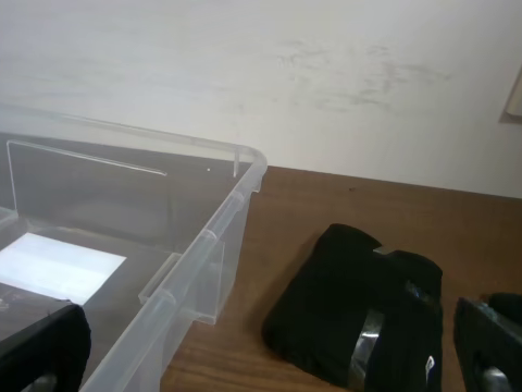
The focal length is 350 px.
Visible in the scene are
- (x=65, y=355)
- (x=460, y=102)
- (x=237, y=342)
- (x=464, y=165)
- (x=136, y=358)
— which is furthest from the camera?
(x=464, y=165)

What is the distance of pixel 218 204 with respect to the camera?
35.3cm

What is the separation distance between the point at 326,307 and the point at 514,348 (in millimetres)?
222

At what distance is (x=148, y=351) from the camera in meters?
0.150

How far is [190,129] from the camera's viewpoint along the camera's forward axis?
24.60 inches

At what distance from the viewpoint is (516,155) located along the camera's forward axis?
0.595 metres

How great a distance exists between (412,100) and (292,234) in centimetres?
31.1

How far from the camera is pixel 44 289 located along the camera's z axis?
1.070 ft

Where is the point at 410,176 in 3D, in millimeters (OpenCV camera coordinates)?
(265, -36, 629)

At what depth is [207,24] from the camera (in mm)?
543

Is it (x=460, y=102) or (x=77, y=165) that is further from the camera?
(x=460, y=102)

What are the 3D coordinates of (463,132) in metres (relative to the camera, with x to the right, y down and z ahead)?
(0.336, -0.106, 0.585)

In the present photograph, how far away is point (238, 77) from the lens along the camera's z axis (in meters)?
0.576

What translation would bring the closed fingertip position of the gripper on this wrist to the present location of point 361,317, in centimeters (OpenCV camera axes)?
(7.9, 5.9, 17.8)

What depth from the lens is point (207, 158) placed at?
335 mm

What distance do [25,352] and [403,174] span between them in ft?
2.097

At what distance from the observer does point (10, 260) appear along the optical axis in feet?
1.163

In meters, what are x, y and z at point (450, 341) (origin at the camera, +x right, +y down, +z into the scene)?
(0.048, 0.037, 0.089)

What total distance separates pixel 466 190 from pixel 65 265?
2.081ft

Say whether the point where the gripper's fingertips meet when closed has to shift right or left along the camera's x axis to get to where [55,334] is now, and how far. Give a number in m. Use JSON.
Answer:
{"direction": "left", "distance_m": 0.043}

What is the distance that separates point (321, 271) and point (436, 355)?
108 mm

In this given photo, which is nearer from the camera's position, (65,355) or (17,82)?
(65,355)

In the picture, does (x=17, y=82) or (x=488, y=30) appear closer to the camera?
(x=488, y=30)

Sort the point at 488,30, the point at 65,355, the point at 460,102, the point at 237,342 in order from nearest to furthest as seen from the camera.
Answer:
the point at 65,355 < the point at 237,342 < the point at 488,30 < the point at 460,102

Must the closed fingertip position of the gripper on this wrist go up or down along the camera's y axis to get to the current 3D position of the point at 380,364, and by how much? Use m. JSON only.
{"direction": "down", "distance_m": 0.085}

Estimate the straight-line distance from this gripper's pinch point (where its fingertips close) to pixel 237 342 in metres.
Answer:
0.223

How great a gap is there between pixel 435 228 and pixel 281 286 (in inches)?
10.63
